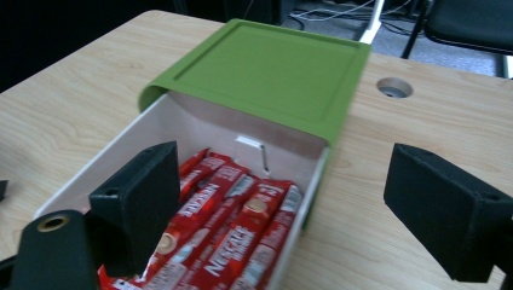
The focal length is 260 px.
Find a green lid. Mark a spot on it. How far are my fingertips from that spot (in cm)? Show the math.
Where the fingertips would meet: pixel (276, 160), depth ≈ 11.2 cm
Green lid: pixel (278, 73), depth ≈ 20.3 cm
Forward = object depth - fingertip depth = 20.3 - 11.2 = 9.1 cm
Right of the fingertips ≈ 0.9 cm
Down from the fingertips ≈ -6.2 cm
Straight-line distance = √(forward² + right² + down²) = √(9.1² + 0.9² + (-6.2)²) = 11.0 cm
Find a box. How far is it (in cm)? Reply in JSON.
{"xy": [249, 99], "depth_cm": 18.2}
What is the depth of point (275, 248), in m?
0.17
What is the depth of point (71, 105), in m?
0.39
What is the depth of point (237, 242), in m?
0.17
